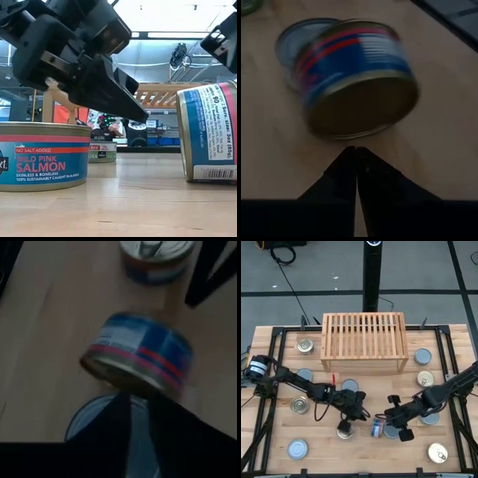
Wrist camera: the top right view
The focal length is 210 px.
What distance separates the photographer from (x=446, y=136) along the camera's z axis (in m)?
0.190

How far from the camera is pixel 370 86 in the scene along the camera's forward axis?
12.2 cm

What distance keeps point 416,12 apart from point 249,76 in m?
0.239

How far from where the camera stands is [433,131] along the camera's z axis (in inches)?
7.54

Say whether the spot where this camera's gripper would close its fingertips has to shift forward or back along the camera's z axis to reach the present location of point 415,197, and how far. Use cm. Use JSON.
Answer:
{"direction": "back", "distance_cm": 5.0}

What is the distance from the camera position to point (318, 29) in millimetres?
206

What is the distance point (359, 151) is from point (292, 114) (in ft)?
0.354

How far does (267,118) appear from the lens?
0.181m

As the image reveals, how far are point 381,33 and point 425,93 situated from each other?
0.103 metres

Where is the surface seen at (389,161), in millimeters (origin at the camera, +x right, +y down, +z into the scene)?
(23, 34, 171)

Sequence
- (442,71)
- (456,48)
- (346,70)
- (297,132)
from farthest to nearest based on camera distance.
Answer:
(456,48) → (442,71) → (297,132) → (346,70)

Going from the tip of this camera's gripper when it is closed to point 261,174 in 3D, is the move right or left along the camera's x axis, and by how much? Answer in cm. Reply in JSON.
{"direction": "left", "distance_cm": 7.2}

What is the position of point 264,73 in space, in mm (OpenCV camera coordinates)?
(-98, -47, 211)

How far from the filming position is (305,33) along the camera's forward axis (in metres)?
0.201

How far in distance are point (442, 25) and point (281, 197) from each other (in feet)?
0.928

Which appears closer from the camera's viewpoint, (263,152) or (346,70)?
(346,70)

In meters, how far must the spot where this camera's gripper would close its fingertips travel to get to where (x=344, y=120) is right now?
0.043

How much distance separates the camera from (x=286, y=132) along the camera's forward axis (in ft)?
0.575

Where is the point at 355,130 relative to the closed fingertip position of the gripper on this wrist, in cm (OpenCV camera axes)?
(-0.3, -1.1, 5.7)

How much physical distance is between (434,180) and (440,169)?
1.1 cm

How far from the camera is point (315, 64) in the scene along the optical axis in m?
0.125

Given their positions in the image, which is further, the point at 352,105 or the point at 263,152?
the point at 263,152

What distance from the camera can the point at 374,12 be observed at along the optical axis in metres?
0.299

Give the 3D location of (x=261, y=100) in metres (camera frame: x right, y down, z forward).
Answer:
(-0.092, -0.017, 0.191)

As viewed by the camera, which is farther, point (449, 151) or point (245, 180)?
point (449, 151)

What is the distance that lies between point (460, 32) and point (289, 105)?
0.237m

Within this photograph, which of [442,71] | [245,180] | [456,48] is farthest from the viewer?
[456,48]
